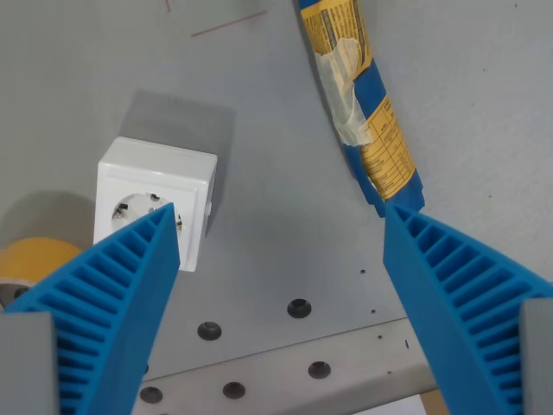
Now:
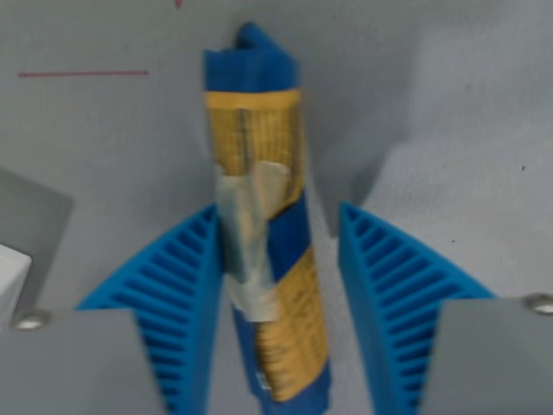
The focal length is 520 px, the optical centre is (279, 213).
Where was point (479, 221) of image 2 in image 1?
[490, 52]
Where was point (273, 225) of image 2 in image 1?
[356, 82]
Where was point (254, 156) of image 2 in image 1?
[336, 37]
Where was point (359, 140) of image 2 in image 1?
[396, 19]
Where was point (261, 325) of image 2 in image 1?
[363, 147]
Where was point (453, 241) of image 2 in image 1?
[476, 71]
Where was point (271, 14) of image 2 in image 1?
out of view
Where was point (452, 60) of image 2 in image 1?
out of view
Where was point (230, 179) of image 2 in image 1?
[324, 56]
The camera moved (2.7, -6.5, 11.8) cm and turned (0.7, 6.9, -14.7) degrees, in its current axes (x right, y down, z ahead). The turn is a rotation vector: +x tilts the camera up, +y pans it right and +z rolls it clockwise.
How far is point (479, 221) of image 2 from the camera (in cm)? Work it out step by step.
Match in image 1: (490, 52)
Lens distortion: small
With the camera's turn undone = (490, 52) rotated by (-0.7, -6.9, 14.7) degrees = (451, 114)
Disparity in y = 114 - 221 = -107 px
Pixels from centre = 114 - 213 = -99 px
Depth = (focal length * move down - pixels from centre * move ahead) / disparity = (520 * (-6.5) - (-99) * 11.8) / (-107) = (-3380 - (-1168.2)) / (-107) = -2211.8 / (-107) = 20.7 cm
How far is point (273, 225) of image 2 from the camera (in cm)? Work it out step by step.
Match in image 1: (356, 82)
Lens distortion: small
With the camera's turn undone = (356, 82) rotated by (-0.7, -6.9, 14.7) degrees = (323, 106)
Disparity in y = 106 - 225 = -119 px
Pixels from centre = 106 - 213 = -107 px
Depth = (focal length * move down - pixels from centre * move ahead) / disparity = (520 * (-6.5) - (-107) * 11.8) / (-119) = (-3380 - (-1262.6)) / (-119) = -2117.4 / (-119) = 17.8 cm
